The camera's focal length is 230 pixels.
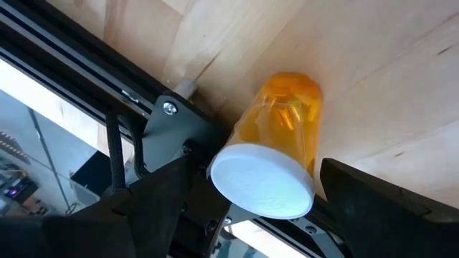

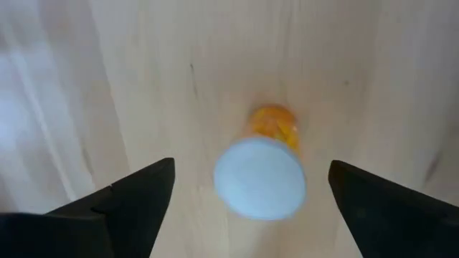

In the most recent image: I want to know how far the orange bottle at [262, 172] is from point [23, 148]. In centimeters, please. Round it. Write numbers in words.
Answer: twenty-eight centimetres
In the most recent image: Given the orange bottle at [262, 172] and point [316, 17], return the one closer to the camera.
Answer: the orange bottle at [262, 172]
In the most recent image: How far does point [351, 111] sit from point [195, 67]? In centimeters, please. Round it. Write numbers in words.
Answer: eleven centimetres
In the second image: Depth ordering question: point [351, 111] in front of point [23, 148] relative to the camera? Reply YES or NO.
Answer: YES
